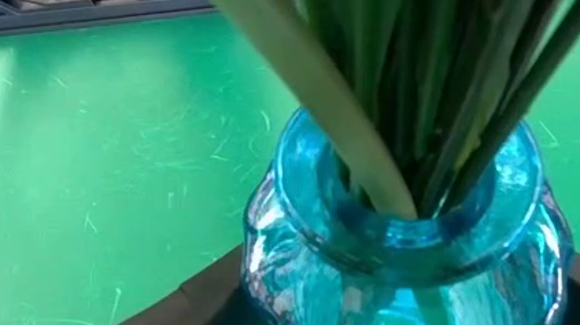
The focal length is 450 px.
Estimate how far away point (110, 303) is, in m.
0.23
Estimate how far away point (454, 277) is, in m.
0.06
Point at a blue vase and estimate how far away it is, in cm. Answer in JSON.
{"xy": [412, 306], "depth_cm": 6.5}
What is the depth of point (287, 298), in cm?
7.2
